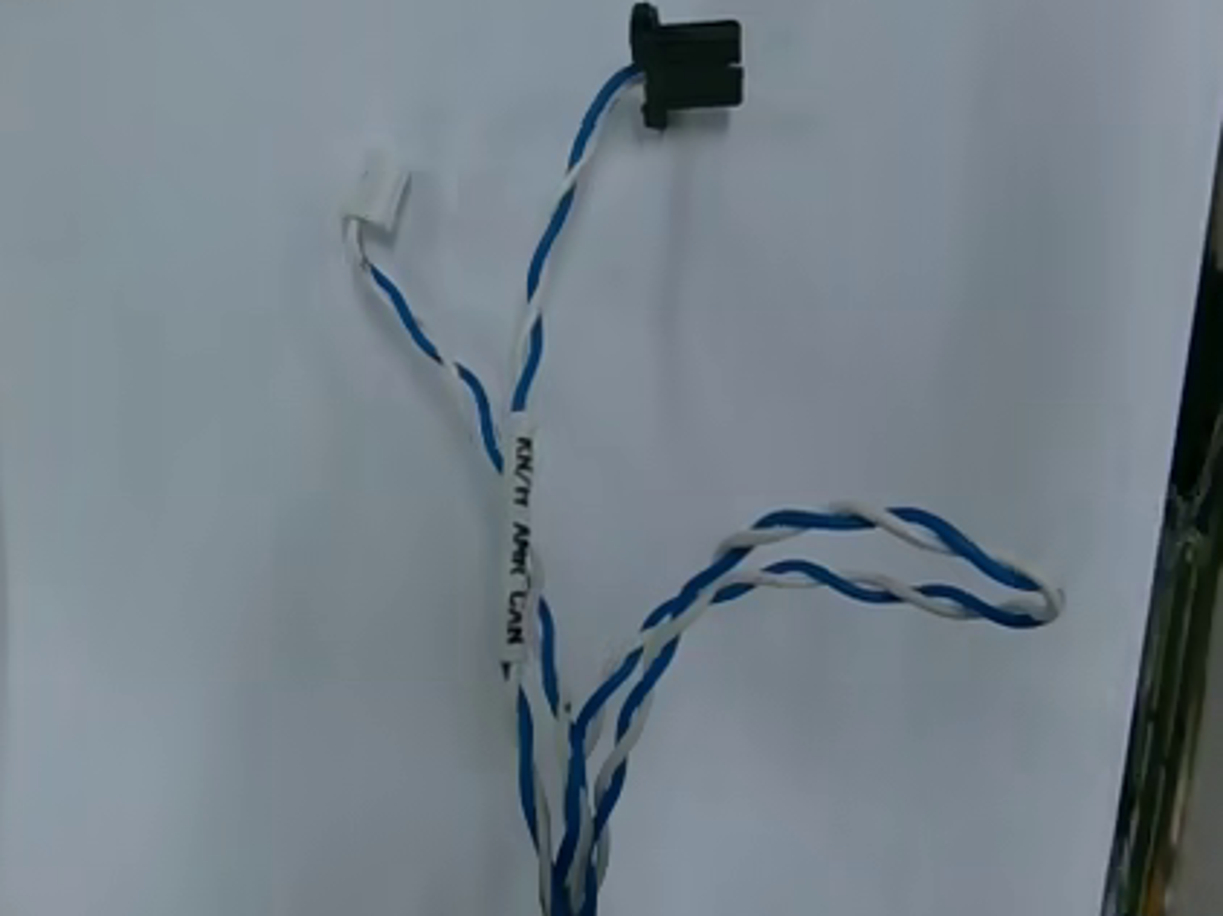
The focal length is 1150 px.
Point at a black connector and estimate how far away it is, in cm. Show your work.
Location: (685, 59)
Edges: (634, 67), (741, 60)
Size in the image = sqrt((741 - 634)^2 + (67 - 60)^2) = 107 px
Physical size: about 1.1 cm
Depth = focal length * physical size / size in the image = 1150 * 1.1 / 107 = 11.8 cm
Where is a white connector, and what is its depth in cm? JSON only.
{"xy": [378, 189], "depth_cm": 12.4}
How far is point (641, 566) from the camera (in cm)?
12.8
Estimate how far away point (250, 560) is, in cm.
13.3
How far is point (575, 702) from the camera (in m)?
0.131
